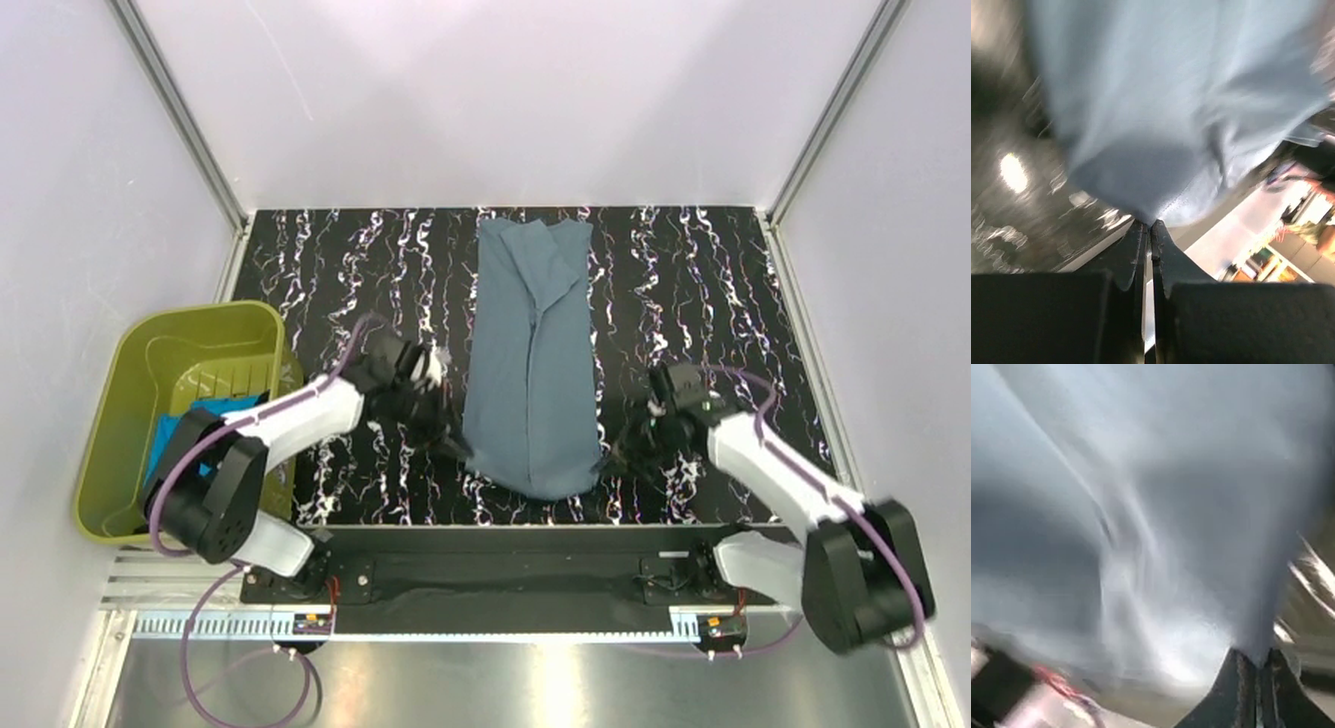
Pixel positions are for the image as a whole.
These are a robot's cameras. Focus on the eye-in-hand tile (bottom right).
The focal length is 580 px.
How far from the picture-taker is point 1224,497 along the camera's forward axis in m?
0.172

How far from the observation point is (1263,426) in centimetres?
15.7

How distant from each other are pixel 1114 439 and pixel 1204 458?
0.131ft

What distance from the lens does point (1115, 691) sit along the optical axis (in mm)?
504

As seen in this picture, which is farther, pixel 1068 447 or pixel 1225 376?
pixel 1068 447

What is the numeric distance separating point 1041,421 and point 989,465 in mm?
62

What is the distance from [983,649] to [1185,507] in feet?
1.461

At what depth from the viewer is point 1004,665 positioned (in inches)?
22.37

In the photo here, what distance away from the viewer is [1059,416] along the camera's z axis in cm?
21.7

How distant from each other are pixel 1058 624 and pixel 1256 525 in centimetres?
13.3

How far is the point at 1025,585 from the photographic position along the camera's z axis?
0.898 ft

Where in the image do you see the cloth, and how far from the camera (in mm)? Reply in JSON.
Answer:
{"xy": [1083, 446], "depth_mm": 218}

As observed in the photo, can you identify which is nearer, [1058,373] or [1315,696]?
[1058,373]

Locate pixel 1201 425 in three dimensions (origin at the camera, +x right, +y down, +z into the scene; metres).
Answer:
(0.014, -0.035, 0.170)

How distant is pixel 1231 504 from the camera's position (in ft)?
0.557

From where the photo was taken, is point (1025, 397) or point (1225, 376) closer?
point (1225, 376)

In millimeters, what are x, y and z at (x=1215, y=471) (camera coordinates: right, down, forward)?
(19, -22, 173)

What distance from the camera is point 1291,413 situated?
5.87 inches
